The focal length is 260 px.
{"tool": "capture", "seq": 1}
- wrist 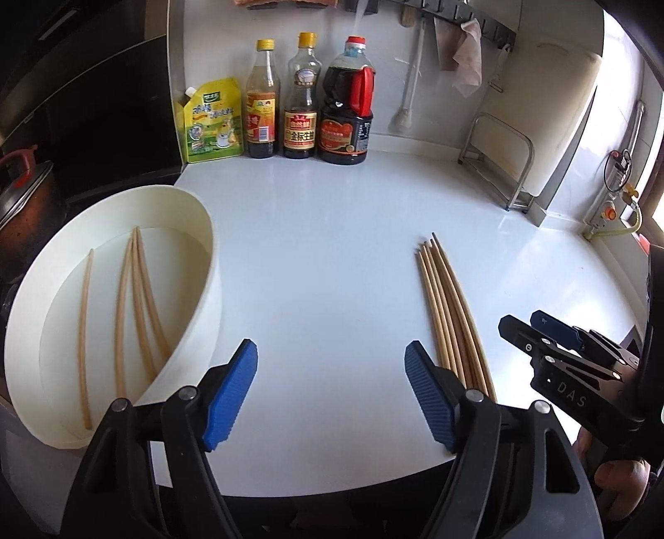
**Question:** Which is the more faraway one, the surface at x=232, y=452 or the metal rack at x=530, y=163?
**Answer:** the metal rack at x=530, y=163

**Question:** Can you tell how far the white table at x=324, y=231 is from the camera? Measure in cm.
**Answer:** 32.2 centimetres

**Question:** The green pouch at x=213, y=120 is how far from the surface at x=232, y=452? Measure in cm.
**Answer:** 54.5 centimetres

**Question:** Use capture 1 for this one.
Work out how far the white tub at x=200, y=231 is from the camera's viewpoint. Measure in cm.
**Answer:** 24.1 centimetres

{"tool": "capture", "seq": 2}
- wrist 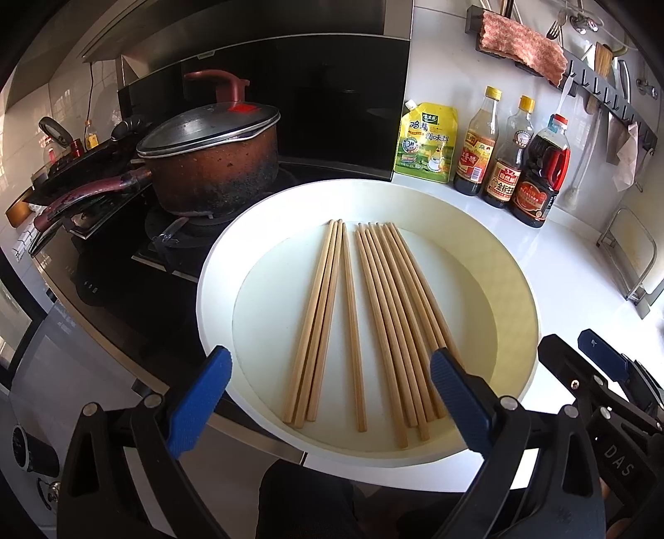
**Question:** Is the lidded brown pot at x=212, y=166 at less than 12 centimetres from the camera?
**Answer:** nope

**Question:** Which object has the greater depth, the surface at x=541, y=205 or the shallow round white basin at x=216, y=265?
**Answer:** the surface at x=541, y=205

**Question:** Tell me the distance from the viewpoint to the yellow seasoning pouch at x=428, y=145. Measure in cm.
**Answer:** 46.0 centimetres

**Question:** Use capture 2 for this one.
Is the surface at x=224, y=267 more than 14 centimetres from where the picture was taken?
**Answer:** yep

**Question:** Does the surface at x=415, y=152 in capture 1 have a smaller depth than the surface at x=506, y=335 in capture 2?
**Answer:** nope

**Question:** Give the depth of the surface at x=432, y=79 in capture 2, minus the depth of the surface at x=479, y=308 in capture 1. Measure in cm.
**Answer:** 11.1 centimetres

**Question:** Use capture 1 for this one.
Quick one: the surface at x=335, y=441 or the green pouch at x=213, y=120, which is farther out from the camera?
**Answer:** the green pouch at x=213, y=120

